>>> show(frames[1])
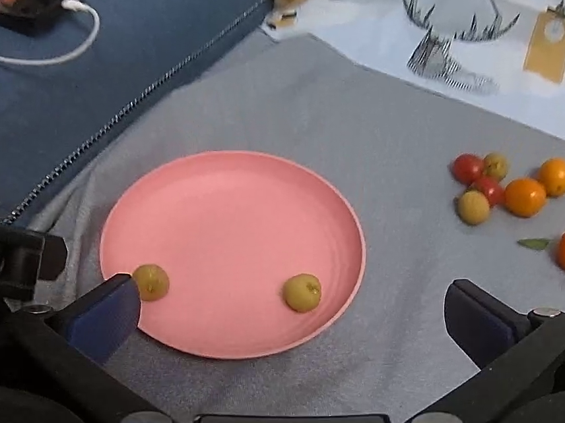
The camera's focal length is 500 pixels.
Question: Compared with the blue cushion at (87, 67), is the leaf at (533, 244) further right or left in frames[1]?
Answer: right

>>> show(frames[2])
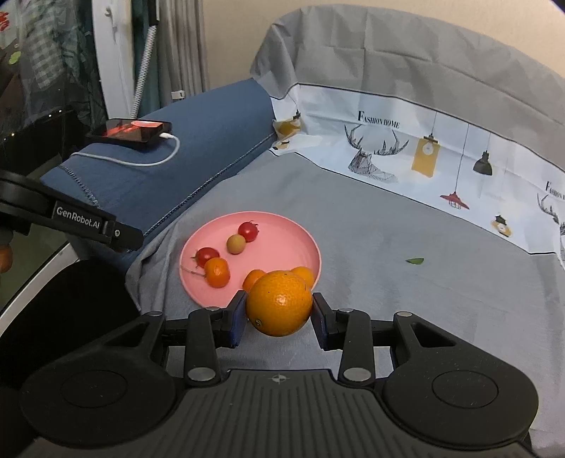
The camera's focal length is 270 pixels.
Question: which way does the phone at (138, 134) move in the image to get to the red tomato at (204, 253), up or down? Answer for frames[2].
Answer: down

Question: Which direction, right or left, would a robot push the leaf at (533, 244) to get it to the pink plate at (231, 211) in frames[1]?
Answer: left

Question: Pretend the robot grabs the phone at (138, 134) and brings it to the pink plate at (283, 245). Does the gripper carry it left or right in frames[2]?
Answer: right

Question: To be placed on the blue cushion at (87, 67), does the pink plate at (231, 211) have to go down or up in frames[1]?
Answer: up

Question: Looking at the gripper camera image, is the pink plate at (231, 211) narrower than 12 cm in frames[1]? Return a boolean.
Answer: False

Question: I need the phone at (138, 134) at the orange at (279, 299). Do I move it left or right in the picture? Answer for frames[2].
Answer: right

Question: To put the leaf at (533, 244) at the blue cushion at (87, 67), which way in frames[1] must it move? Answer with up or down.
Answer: up

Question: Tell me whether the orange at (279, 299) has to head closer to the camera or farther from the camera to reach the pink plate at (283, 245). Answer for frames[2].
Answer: farther

